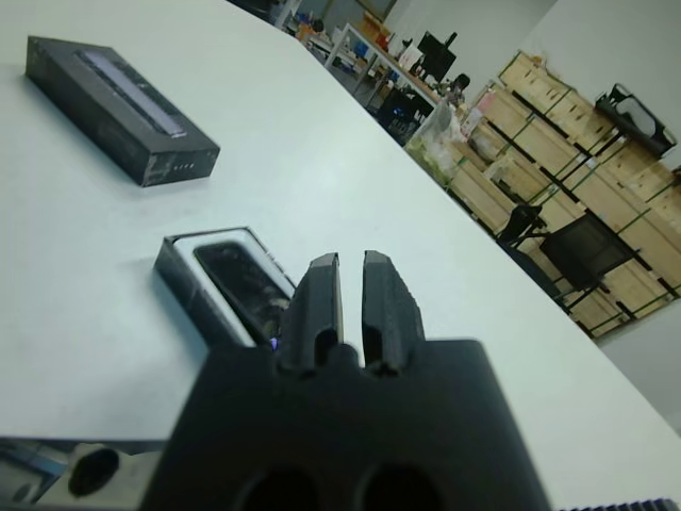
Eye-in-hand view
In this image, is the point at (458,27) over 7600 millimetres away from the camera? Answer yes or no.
no
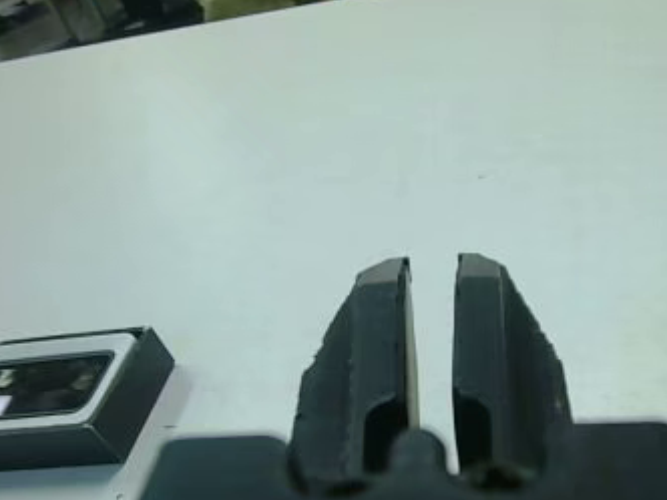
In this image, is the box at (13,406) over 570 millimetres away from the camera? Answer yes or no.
no
